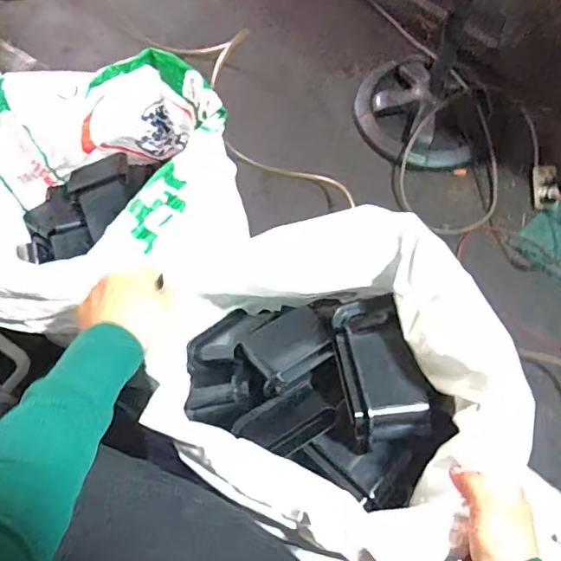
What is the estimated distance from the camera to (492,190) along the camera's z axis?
1.30 metres

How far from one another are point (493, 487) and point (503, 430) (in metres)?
0.05

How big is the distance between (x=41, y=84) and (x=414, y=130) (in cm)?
90.7

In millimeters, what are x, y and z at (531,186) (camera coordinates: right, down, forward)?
(633, -237, 1315)

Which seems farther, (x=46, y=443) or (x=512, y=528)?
(x=512, y=528)

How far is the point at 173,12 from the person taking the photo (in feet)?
5.51

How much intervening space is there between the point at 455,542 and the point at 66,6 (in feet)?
5.97

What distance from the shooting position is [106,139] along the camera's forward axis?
807mm

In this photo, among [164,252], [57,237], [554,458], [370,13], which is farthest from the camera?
[370,13]

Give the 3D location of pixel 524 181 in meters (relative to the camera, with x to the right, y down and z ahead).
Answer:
(0.606, -0.246, 1.294)

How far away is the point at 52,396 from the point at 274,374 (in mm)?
271

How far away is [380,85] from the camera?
56.45 inches

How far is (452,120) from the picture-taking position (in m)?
1.48

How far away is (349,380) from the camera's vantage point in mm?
563

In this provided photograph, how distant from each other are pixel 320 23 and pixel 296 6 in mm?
114

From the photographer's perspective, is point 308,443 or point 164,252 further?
point 164,252

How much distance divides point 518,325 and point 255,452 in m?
0.91

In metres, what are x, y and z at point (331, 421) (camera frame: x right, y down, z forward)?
(0.057, 0.159, 0.589)

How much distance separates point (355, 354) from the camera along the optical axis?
1.877 ft

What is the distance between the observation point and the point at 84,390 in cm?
39.4

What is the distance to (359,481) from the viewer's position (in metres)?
0.55

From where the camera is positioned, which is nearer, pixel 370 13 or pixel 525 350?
pixel 525 350

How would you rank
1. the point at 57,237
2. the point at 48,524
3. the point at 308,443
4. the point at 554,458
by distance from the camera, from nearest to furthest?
the point at 48,524 < the point at 308,443 < the point at 57,237 < the point at 554,458
